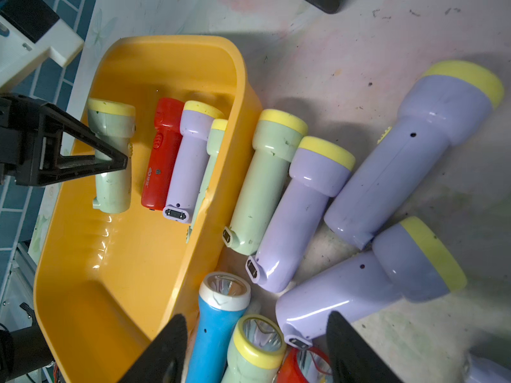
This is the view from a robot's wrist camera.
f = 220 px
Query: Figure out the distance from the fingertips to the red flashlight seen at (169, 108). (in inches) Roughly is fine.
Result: 9
